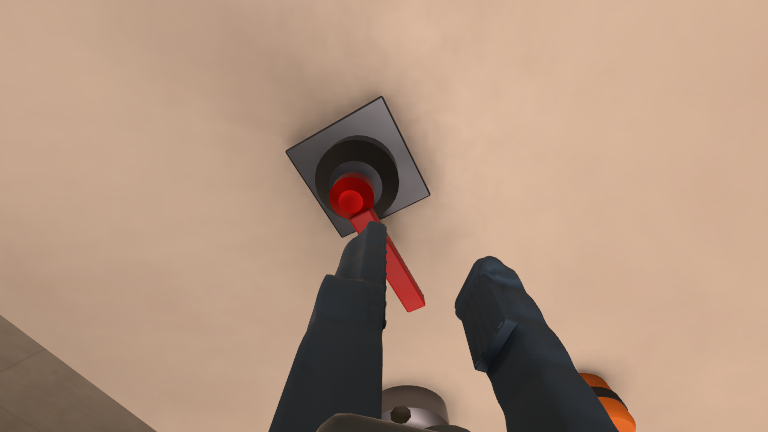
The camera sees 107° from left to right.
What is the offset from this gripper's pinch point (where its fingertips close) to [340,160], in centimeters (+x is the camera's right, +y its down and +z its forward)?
(-2.9, -5.9, 5.7)

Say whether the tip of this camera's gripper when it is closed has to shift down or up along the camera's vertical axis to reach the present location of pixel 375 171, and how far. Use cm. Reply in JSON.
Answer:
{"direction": "up", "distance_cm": 5.1}

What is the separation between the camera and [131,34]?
0.749 ft

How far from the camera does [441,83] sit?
241 millimetres

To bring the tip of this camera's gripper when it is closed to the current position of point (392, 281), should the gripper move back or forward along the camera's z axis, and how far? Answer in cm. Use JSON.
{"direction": "forward", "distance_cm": 5.9}

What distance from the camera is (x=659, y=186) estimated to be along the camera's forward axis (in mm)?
275

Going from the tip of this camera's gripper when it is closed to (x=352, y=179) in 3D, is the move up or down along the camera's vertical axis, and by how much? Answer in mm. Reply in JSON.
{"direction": "up", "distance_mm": 42}

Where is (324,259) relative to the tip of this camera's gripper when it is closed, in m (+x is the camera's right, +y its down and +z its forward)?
(-0.062, 0.029, 0.160)

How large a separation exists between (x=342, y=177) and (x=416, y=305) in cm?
11.1

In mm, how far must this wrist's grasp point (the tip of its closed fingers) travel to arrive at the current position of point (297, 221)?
167

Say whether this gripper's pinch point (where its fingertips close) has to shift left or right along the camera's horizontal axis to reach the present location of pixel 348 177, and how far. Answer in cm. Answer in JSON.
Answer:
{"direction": "left", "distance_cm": 2.1}

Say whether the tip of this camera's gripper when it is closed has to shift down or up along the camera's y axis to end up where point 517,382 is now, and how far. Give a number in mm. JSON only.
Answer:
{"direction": "down", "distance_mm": 38}

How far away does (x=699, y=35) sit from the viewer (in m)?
0.23

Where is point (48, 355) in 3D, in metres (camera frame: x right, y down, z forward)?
(-1.659, 0.690, 1.412)

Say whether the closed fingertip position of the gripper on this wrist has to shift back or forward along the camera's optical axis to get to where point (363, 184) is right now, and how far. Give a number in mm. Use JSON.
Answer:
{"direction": "forward", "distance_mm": 35}

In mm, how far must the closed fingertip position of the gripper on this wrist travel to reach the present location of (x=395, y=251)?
54

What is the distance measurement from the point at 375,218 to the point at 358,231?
0.57 inches

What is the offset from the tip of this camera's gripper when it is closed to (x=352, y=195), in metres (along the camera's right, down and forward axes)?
(-0.018, -0.032, 0.033)

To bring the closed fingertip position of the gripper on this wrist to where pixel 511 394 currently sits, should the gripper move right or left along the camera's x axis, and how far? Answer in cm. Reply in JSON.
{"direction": "right", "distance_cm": 4.6}
